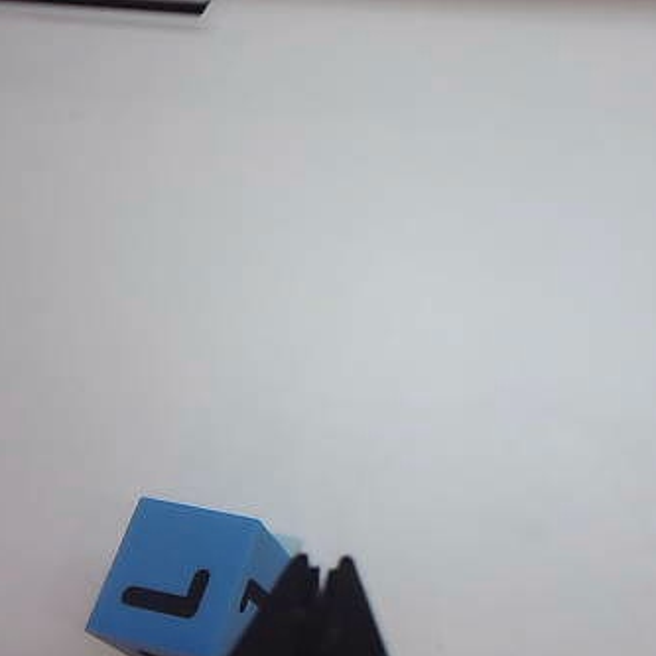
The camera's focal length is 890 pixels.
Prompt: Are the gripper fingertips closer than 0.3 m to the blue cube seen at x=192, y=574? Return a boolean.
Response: true

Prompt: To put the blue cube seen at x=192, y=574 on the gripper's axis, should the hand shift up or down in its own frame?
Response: down

